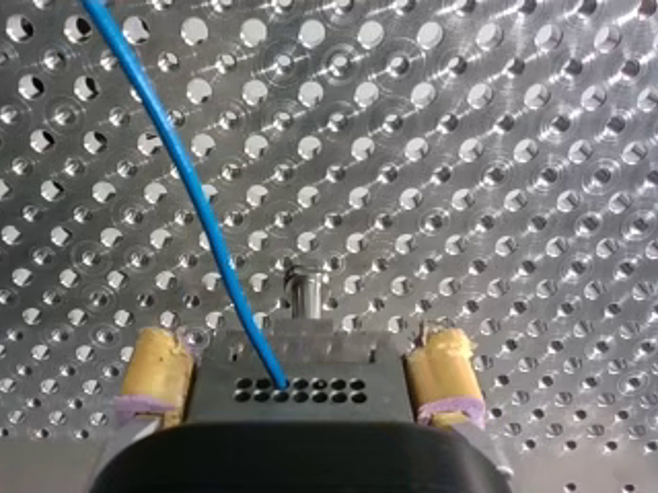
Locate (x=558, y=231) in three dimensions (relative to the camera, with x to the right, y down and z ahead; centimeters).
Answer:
(9.0, -0.6, 25.1)

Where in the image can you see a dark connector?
(299, 395)

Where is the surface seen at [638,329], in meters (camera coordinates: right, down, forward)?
(0.133, 0.036, 0.275)

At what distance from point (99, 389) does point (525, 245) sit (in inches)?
7.89

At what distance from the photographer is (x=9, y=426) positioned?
29.2 cm

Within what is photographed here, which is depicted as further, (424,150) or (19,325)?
(19,325)

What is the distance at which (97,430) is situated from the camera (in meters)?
0.294

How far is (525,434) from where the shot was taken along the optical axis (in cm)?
30.2

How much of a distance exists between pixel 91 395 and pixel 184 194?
0.116m

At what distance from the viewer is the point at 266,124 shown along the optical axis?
22.5 centimetres

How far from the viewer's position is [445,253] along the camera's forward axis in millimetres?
254

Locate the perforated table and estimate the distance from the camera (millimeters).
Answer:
[525,155], 236 millimeters

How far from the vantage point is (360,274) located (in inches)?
10.11

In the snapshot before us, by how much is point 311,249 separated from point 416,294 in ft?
0.162

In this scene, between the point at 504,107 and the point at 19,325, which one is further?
the point at 19,325

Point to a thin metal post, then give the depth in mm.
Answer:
[303, 294], 247 mm

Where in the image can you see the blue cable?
[200,206]

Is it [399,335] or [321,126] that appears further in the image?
[399,335]

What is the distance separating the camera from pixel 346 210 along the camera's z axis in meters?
0.243

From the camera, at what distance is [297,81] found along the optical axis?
218 millimetres

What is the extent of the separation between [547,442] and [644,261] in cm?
10.2
